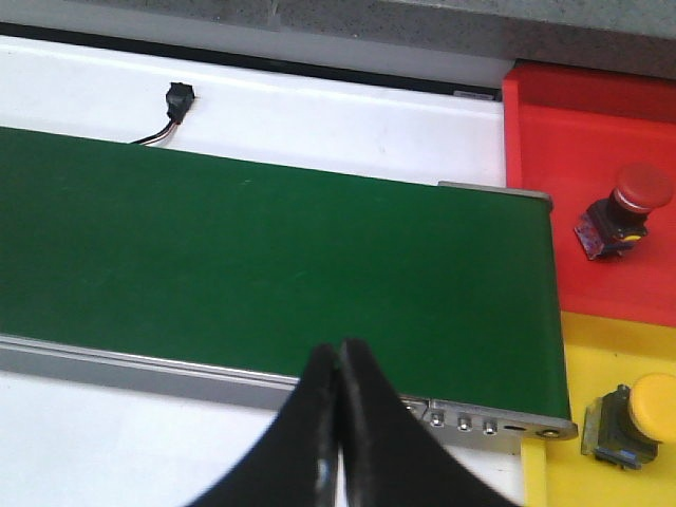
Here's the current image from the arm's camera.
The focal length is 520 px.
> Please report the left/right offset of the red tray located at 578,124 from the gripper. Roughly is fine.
22 cm right.
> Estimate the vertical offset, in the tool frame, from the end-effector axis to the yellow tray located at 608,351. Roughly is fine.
12 cm down.
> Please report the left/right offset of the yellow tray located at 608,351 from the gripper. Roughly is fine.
19 cm right.
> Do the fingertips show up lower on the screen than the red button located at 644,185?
Yes.
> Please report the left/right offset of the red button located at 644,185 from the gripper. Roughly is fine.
20 cm right.
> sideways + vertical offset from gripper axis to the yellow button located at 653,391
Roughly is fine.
17 cm right and 10 cm down.
